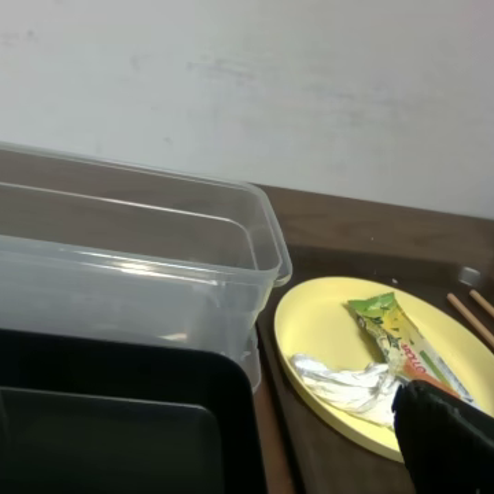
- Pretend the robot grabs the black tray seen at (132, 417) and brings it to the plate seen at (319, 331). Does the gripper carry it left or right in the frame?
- right
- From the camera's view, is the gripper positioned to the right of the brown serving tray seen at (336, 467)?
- no
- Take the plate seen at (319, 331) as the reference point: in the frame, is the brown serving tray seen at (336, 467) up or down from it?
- down
